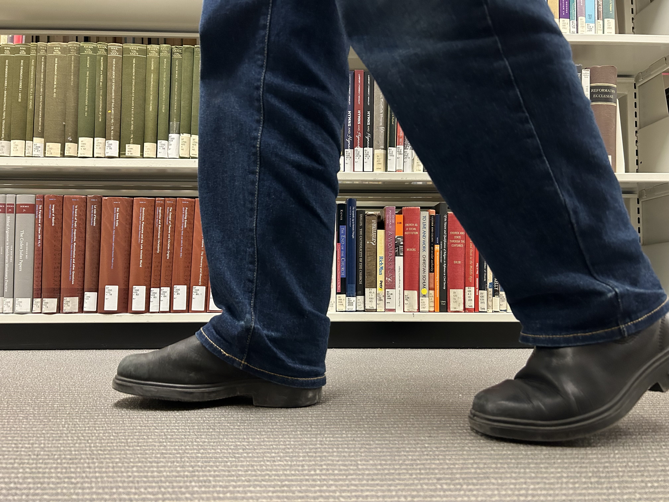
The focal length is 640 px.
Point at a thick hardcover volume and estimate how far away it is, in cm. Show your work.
Position in the image: (52, 253)
Edges: (49, 313), (53, 195)
Size in pixels = √((53 - 49)² + (313 - 195)²) = 118 px
Real size ≈ 26.0 cm
Distance from the camera = focal length · real size / size in pixels = 640 · 26.0 / 118 = 141.0 cm
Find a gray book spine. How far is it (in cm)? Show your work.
Position in the image: (23, 254)
Edges: (22, 313), (26, 195)
Size in pixels = √((26 - 22)² + (313 - 195)²) = 118 px
Real size ≈ 26.0 cm
Distance from the camera = focal length · real size / size in pixels = 640 · 26.0 / 118 = 141.0 cm
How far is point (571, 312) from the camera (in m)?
0.689
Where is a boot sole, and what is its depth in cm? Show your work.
Position in the image: (222, 391)
Edges: (112, 387), (318, 397)
Size in pixels = √((318 - 112)² + (397 - 387)²) = 206 px
Real size ≈ 27.7 cm
Distance from the camera = focal length · real size / size in pixels = 640 · 27.7 / 206 = 86.1 cm
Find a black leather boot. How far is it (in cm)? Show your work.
Position in the image: (202, 379)
Edges: (120, 367), (318, 397)
Size in pixels = √((318 - 120)² + (397 - 367)²) = 200 px
Real size ≈ 26.5 cm
Distance from the camera = focal length · real size / size in pixels = 640 · 26.5 / 200 = 84.8 cm
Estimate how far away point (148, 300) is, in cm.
142.8
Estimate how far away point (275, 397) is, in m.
0.854
